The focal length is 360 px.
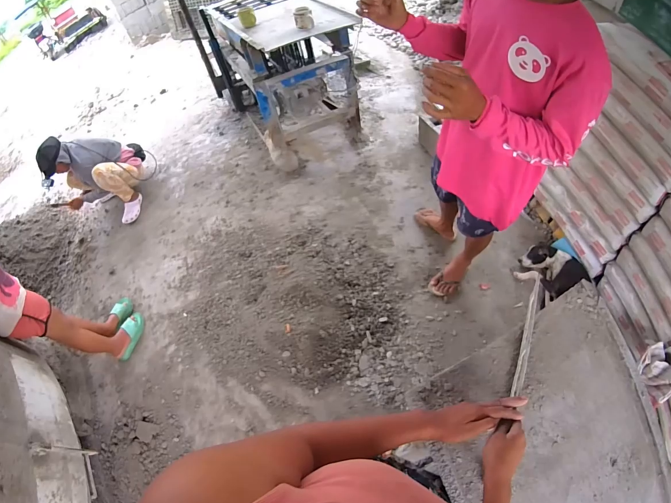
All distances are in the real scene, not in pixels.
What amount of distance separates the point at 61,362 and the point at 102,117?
254.7 centimetres

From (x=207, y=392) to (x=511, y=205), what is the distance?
4.396ft

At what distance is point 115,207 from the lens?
2.006m

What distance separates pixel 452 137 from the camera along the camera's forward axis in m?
0.867

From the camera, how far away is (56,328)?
988mm

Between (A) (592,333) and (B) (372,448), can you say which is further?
(A) (592,333)

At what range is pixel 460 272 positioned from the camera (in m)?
1.514

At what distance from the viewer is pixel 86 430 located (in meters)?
1.174

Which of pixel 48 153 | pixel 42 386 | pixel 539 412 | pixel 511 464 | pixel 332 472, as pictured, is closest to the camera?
pixel 332 472

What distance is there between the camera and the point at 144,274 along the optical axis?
1.711 metres

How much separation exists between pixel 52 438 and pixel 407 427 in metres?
1.006

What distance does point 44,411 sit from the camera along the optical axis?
721mm

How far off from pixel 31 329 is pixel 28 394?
0.828 ft

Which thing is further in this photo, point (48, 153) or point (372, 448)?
point (48, 153)

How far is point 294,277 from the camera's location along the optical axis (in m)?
1.547

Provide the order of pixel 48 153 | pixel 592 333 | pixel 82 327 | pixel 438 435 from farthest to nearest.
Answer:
pixel 48 153, pixel 82 327, pixel 592 333, pixel 438 435

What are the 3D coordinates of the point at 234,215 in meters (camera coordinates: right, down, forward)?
(-0.538, -0.203, 1.847)

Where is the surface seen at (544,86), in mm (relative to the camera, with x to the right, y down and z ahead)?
(405, -321, 533)

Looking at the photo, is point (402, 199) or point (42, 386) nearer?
point (42, 386)

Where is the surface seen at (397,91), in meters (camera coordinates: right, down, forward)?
(0.480, -1.166, 2.363)

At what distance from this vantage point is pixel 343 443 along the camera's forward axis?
1.389 feet

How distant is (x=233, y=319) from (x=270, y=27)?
4.393 ft

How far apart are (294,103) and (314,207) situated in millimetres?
570
